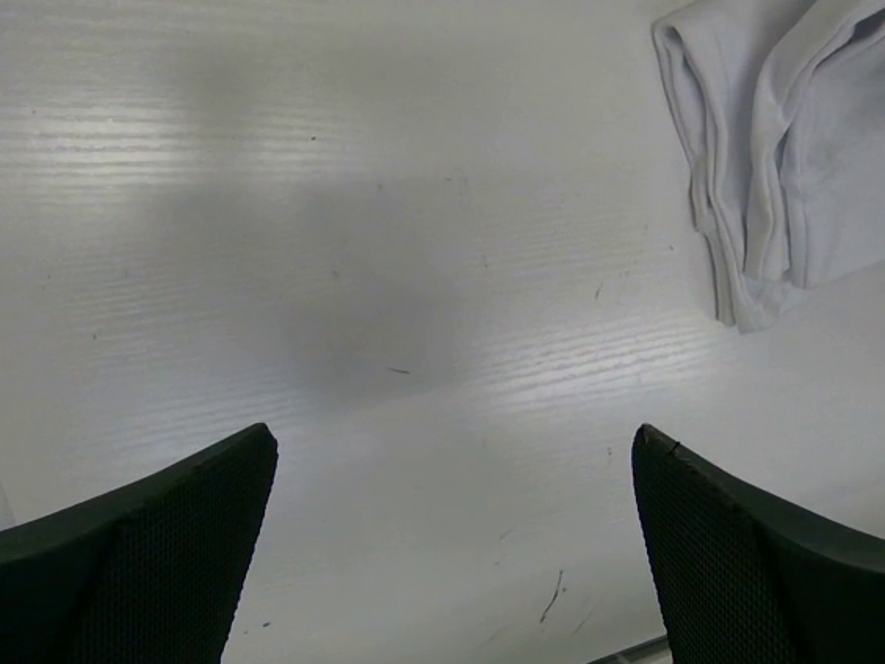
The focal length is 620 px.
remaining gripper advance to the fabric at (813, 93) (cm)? 22.8 cm
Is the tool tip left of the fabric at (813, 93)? yes
